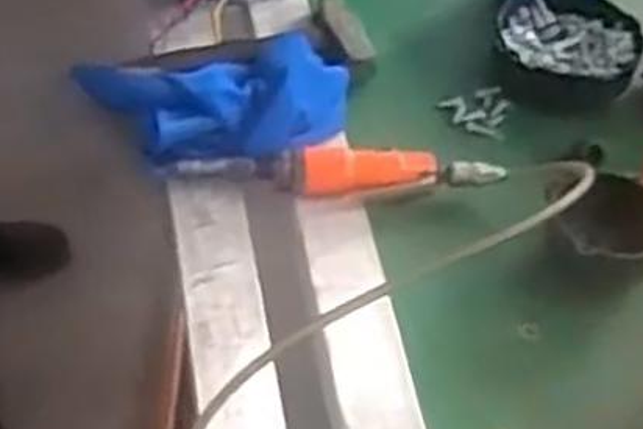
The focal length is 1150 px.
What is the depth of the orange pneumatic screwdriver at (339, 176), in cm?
100.6
